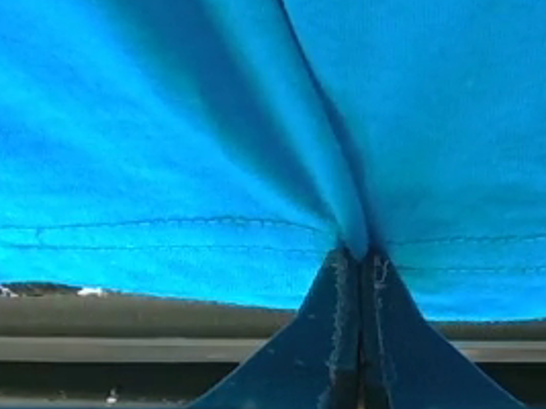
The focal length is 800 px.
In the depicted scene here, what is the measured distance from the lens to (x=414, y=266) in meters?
0.14

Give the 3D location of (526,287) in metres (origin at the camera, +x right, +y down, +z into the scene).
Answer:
(0.046, 0.015, 0.143)

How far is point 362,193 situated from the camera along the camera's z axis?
0.14 m

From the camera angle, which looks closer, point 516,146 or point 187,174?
point 516,146

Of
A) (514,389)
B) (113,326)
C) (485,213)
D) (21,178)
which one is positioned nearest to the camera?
(485,213)

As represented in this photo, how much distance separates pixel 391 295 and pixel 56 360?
0.14 m

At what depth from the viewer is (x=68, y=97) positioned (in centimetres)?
13.9

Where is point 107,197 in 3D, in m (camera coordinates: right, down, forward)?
(-0.030, -0.001, 0.153)

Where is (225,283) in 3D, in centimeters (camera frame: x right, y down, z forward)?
(-0.9, 1.5, 16.1)

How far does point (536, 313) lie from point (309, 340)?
64mm

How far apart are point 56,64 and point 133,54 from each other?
1.5cm

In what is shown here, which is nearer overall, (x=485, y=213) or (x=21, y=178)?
(x=485, y=213)

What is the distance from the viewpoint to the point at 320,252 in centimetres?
14.8

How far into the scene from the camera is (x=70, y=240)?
163 mm

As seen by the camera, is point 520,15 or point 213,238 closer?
point 520,15

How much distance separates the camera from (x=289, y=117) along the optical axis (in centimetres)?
13.1

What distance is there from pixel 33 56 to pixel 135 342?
0.345 feet

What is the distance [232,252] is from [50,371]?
0.11 metres

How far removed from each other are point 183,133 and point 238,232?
0.02m

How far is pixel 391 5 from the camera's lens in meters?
0.11

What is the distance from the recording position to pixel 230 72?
0.13 meters

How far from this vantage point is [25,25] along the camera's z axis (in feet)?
0.43

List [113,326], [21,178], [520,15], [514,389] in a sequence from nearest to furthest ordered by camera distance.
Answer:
[520,15] < [21,178] < [514,389] < [113,326]
